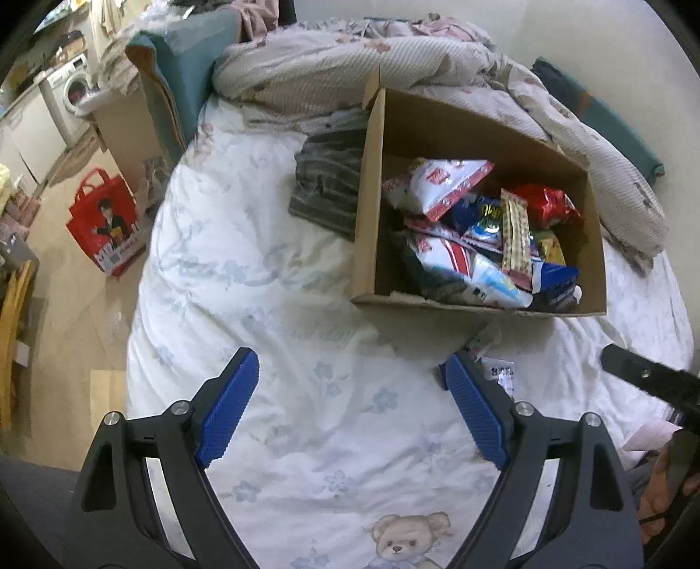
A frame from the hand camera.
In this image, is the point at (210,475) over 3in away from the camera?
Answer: Yes.
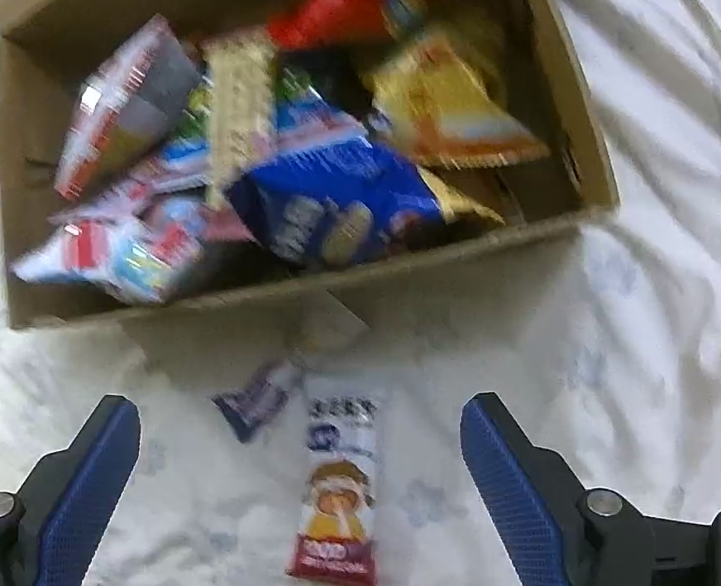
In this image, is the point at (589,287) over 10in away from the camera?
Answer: No.
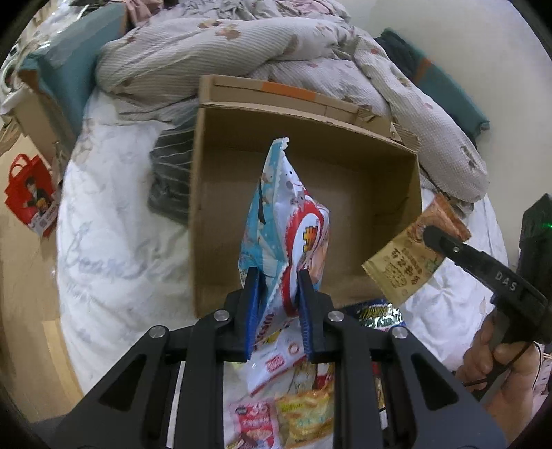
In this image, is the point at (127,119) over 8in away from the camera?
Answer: Yes.
